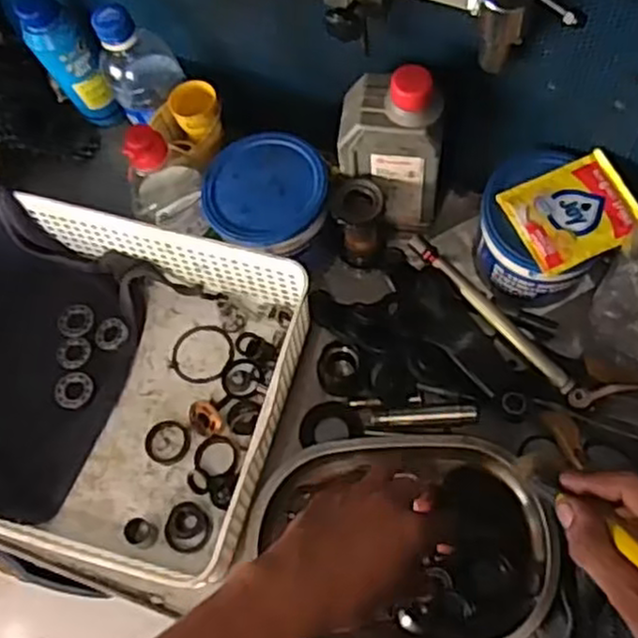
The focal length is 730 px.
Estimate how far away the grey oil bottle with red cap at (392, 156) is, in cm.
59.7
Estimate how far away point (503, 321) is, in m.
0.60
